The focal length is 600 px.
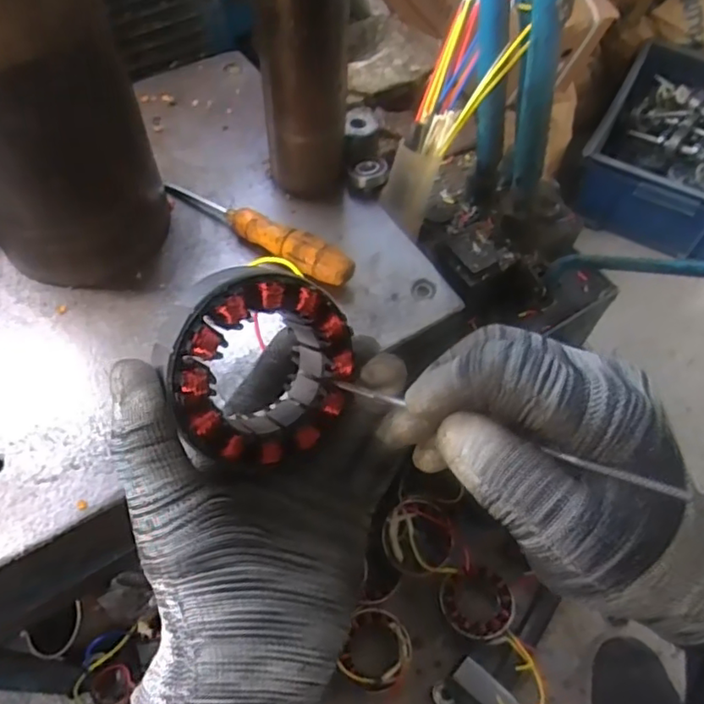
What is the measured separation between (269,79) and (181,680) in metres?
0.389

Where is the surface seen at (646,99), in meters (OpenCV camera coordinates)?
(0.526, -0.452, 1.069)

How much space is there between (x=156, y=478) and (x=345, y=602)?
9.7cm

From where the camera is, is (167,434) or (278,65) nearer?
(167,434)

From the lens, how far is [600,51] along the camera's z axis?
1.148 meters

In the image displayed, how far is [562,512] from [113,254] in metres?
0.362

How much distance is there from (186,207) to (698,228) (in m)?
0.861

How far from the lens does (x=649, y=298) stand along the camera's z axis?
95.4cm

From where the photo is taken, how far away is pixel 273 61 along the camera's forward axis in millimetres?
420

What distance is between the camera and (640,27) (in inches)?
44.37

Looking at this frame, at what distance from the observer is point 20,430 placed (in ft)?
1.298

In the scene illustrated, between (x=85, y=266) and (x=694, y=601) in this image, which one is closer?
(x=694, y=601)

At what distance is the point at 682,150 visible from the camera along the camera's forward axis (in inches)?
40.86

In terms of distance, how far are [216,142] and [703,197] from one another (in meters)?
0.793

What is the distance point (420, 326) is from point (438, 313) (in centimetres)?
1.8

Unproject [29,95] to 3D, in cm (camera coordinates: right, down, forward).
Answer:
(-17.3, -13.8, 32.1)

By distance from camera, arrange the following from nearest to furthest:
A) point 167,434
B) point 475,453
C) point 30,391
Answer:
point 475,453 < point 167,434 < point 30,391

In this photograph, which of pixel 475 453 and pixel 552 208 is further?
pixel 552 208

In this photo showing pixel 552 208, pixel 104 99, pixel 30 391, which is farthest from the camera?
pixel 552 208

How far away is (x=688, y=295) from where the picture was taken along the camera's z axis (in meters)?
1.002

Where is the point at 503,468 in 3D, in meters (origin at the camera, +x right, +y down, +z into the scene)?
(0.051, 0.039, 0.202)

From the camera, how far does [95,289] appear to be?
0.459 m

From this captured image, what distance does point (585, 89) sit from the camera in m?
1.146
